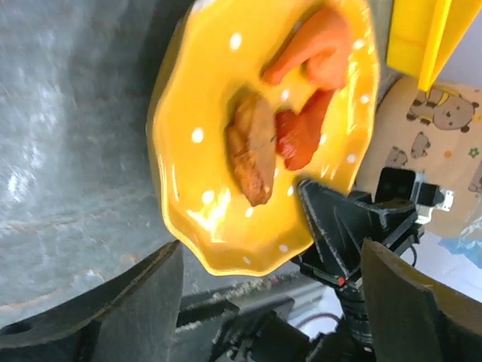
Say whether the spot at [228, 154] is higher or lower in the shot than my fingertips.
higher
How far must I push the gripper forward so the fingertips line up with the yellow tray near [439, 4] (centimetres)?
32.3cm
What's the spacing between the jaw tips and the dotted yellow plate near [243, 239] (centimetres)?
11.5cm
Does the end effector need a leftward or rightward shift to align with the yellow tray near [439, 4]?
right
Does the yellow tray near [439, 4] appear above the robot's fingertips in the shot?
yes
